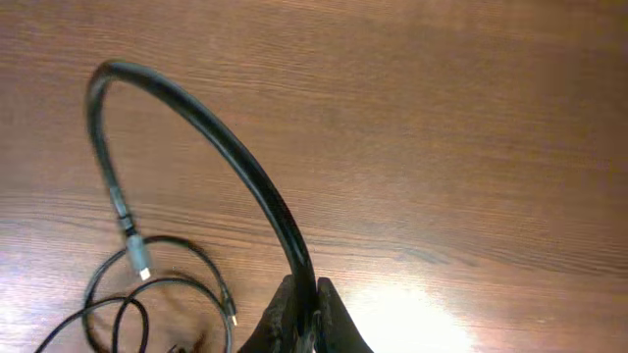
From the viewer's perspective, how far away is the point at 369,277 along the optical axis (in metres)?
0.380

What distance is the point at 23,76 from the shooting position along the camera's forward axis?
1.118ft

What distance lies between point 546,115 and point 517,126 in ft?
0.133

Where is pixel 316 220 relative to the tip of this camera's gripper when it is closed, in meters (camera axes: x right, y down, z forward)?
(0.006, 0.017, 0.278)

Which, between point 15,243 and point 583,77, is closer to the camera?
point 15,243

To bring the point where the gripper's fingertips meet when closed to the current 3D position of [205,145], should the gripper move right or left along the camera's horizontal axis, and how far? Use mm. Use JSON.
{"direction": "left", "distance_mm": 119}

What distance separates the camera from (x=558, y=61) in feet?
1.280

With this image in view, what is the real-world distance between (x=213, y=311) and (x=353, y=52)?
1.120 ft

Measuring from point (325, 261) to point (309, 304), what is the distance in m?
0.300

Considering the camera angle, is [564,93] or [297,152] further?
[564,93]

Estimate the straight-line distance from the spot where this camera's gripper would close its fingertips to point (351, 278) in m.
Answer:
0.301

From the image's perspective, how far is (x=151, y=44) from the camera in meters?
0.350

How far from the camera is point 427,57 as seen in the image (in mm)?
376

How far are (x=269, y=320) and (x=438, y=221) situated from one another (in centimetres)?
35.9

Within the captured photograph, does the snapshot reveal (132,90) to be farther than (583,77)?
No

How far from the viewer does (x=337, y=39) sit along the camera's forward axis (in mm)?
367

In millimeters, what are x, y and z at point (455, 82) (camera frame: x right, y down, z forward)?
(174, -111, 380)

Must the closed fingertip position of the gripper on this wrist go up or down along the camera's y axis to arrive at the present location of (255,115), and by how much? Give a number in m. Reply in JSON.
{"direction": "up", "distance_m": 0.103}

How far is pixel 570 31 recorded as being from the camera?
0.390 metres

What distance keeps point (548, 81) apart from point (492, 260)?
0.232 meters

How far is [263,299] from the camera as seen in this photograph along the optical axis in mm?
371

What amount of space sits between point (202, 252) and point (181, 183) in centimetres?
8.2

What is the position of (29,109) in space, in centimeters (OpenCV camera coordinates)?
(-30.6, -7.2, 34.3)

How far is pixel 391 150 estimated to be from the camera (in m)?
0.377

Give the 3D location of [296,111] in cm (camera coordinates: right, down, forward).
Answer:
(-1.6, -7.4, 36.6)
